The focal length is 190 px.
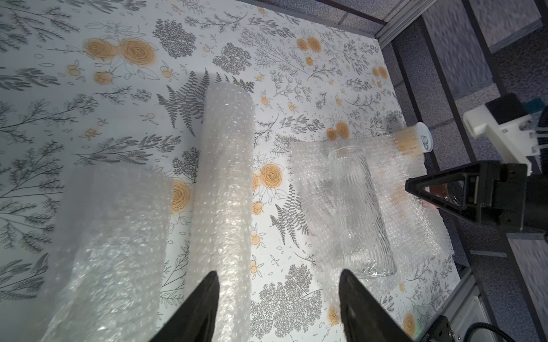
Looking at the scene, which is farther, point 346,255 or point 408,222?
point 408,222

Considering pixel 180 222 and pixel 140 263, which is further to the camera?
pixel 180 222

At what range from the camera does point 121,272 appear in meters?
0.15

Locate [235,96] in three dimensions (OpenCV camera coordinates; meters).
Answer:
(-0.054, -0.089, 0.250)

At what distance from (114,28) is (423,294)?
0.74 meters

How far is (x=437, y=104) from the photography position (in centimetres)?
57.4

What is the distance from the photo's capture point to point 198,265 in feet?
0.66

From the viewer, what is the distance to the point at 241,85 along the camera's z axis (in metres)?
0.34

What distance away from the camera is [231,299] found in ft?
0.64

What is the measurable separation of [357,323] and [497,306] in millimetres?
797

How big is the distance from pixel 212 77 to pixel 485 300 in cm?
88.9

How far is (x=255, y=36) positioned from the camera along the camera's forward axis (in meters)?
0.38

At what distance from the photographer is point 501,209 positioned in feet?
0.64

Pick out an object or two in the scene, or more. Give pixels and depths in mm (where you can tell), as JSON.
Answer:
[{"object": "rolled-up bubble wrap tube", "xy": [225, 177], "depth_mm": 222}, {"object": "small white-lidded container", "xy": [423, 140], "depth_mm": 482}, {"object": "vase", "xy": [360, 207]}]

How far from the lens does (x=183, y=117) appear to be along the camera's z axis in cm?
27.6

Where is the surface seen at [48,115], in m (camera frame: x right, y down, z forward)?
(-0.247, -0.055, 0.209)

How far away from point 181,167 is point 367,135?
423mm

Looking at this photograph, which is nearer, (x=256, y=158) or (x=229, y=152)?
(x=229, y=152)
